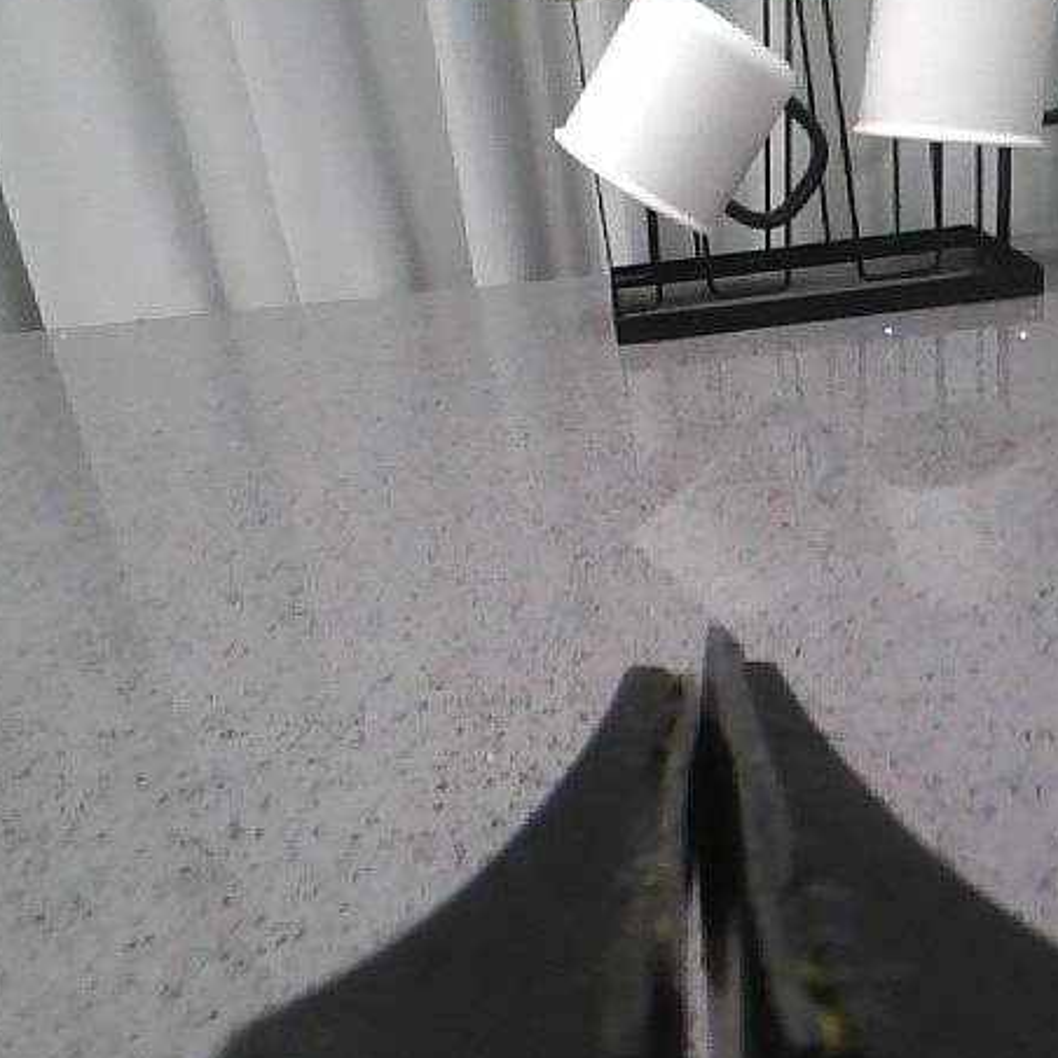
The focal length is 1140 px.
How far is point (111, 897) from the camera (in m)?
0.244
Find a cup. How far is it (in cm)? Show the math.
Location: (677, 111)
Edge pixels: (649, 205), (758, 42)
Size in pixels = sqrt((758 - 649)^2 + (205 - 42)^2) = 196 px
Real size ≈ 8.8 cm
Depth = focal length * real size / size in pixels = 1140 * 8.8 / 196 = 51.2 cm
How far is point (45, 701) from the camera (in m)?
0.323
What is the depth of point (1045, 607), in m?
0.314
